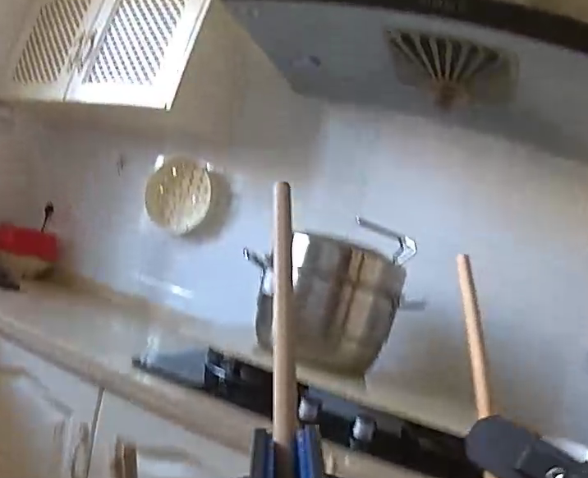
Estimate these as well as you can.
The point at x=507, y=34 or the point at x=177, y=299, farther from camera? The point at x=177, y=299.
The point at x=219, y=264 or the point at x=525, y=179, farther from camera? The point at x=219, y=264.
The point at x=349, y=206 or the point at x=581, y=365, farther from camera? The point at x=349, y=206.
For this image, determine the depth of the point at x=438, y=161. Use meters. Roughly is fine. Around 1.3m.
Distance from the point at x=525, y=179 to the point at x=177, y=299? Use meters. Roughly is fine. Around 1.0m.
how far between the point at x=507, y=34 and the point at x=349, y=206
Use meters. Roughly is fine. Around 0.7m.
Using depth, how far is the point at x=438, y=161 from the point at x=219, y=264? Use meters. Roughly is fine. Around 0.7m.
